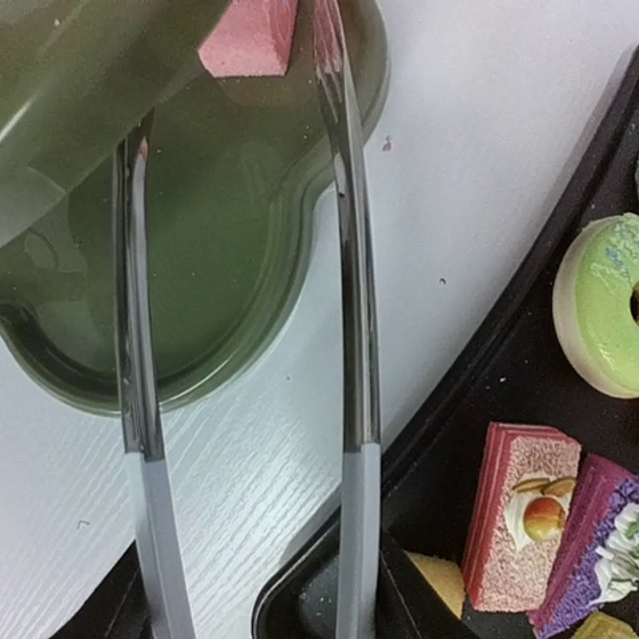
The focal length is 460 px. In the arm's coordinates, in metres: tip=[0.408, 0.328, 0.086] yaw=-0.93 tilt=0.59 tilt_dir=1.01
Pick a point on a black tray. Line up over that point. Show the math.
Black tray: pixel (542, 306)
Going straight down, the gripper lands at: (314, 466)
Error right in the image ~ 0.094 m
Error up in the image ~ 0.061 m
Image right, in the arm's axes = (cos(yaw), sin(yaw)) = (cos(-0.93), sin(-0.93)) = (0.598, -0.802)
Image up, in the arm's axes = (-sin(yaw), cos(yaw)) = (0.802, 0.598)
Move = error right * image right + error up * image up = 0.094 * (0.598, -0.802) + 0.061 * (0.802, 0.598) = (0.105, -0.039) m
New position = tip + move = (0.408, 0.328) + (0.105, -0.039) = (0.513, 0.289) m
Length of the move = sqrt(0.105**2 + (-0.039)**2) = 0.112 m
Lined up before the move (within 0.02 m)? 0.112 >= 0.02, so no
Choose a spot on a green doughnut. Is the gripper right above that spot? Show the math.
Green doughnut: pixel (615, 306)
Going straight down, the gripper lands at: (314, 466)
Error right in the image ~ 0.111 m
Error up in the image ~ 0.057 m
Image right, in the arm's axes = (cos(yaw), sin(yaw)) = (cos(-0.93), sin(-0.93)) = (0.598, -0.802)
Image up, in the arm's axes = (-sin(yaw), cos(yaw)) = (0.802, 0.598)
Move = error right * image right + error up * image up = 0.111 * (0.598, -0.802) + 0.057 * (0.802, 0.598) = (0.112, -0.055) m
New position = tip + move = (0.408, 0.328) + (0.112, -0.055) = (0.520, 0.273) m
Length of the move = sqrt(0.112**2 + (-0.055)**2) = 0.125 m
Lined up (within 0.02 m)? 0.125 >= 0.02, so no
